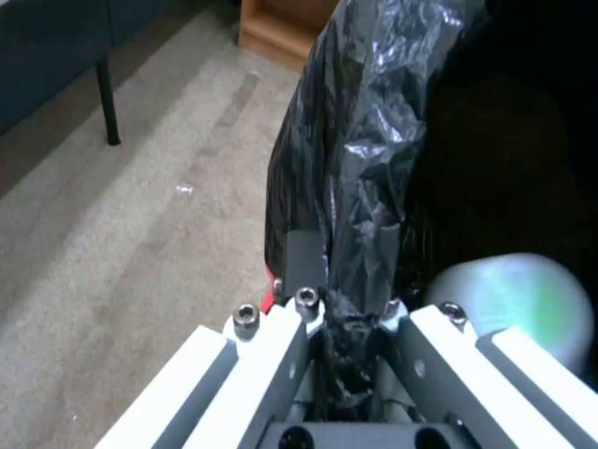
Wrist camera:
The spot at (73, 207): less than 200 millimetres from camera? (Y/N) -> N
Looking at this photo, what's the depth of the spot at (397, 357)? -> 88 millimetres from the camera.
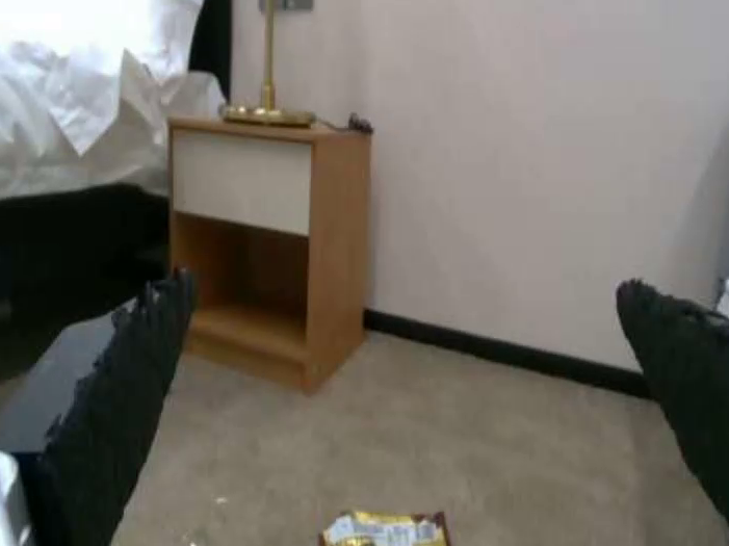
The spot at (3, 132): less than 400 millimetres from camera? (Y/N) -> N
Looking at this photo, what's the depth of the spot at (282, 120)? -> 1133 millimetres from the camera.
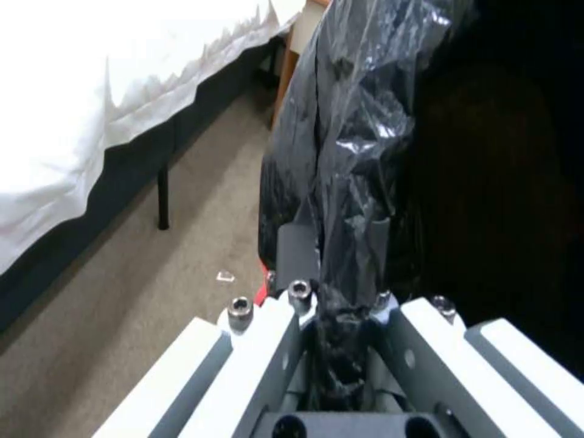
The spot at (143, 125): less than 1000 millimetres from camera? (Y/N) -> Y
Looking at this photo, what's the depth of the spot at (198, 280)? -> 732 millimetres from the camera.
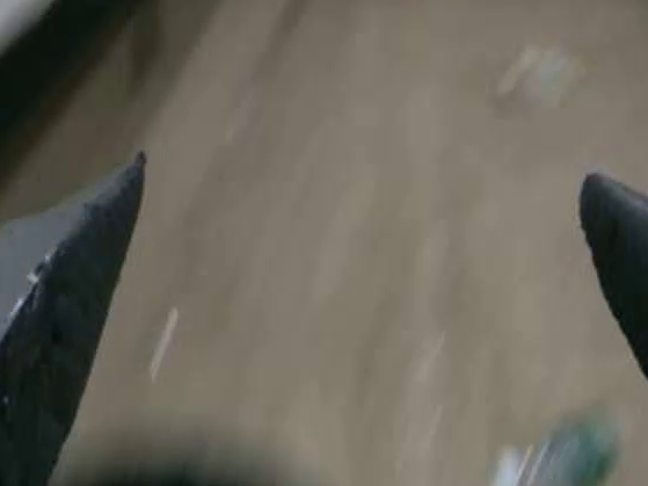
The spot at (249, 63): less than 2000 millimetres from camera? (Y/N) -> Y
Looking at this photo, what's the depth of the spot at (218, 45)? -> 1042 millimetres from the camera.
